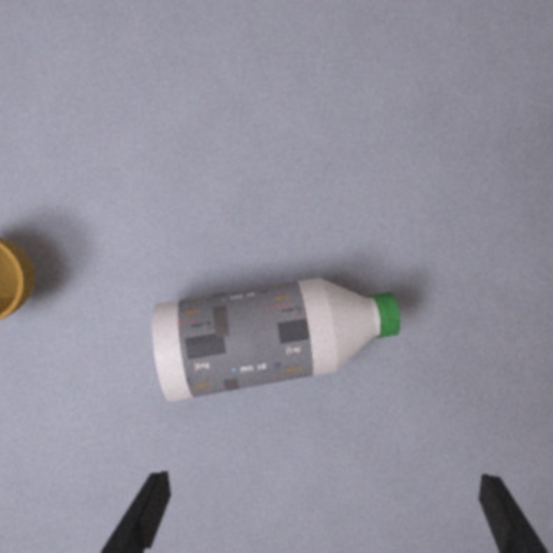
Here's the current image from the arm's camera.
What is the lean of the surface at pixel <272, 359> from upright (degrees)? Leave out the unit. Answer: 74
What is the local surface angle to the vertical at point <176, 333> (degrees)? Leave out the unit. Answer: 59
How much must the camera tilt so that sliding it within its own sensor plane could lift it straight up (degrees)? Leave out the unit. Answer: 83
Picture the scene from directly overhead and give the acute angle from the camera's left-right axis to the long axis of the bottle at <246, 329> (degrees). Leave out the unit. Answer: 8
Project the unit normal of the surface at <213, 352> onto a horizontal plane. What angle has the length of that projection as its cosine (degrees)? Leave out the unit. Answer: 86
